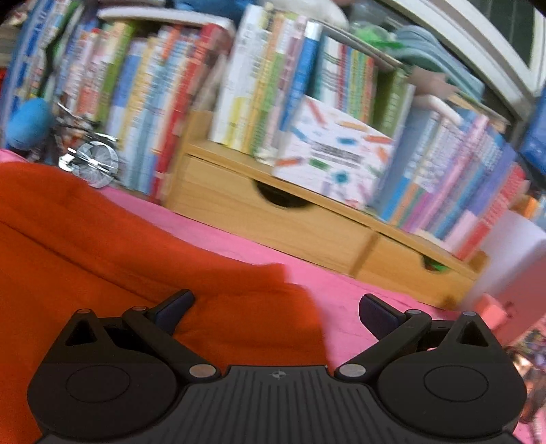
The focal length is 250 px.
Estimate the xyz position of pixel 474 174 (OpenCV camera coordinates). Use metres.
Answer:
(0.306, -0.094, 0.305)

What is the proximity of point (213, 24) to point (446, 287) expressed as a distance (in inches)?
18.50

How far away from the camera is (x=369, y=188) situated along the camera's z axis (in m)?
0.280

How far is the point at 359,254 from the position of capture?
12.15 inches

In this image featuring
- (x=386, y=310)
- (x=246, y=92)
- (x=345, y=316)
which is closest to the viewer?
(x=386, y=310)

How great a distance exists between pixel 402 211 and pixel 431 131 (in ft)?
0.381

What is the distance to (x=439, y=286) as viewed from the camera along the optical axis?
329mm

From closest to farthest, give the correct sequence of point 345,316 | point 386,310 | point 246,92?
point 386,310
point 345,316
point 246,92

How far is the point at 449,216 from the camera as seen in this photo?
1.104 feet

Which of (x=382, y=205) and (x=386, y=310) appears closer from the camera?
(x=386, y=310)

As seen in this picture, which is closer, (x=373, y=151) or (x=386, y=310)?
(x=386, y=310)

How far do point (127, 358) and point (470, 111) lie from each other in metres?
0.433

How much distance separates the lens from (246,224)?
28.5cm

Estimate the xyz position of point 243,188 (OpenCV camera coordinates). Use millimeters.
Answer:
(-37, -50, 269)

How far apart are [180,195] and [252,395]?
0.855 ft

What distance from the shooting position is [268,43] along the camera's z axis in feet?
0.856

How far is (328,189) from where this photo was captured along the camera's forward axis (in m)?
0.277

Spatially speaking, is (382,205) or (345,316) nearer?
(345,316)

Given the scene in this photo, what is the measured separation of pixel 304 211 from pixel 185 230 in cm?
13.3

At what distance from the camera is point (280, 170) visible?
0.866ft

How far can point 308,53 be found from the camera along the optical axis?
269 millimetres

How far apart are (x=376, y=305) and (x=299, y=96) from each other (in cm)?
27.8

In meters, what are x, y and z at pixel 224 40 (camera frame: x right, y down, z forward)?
(-0.062, -0.224, 0.228)
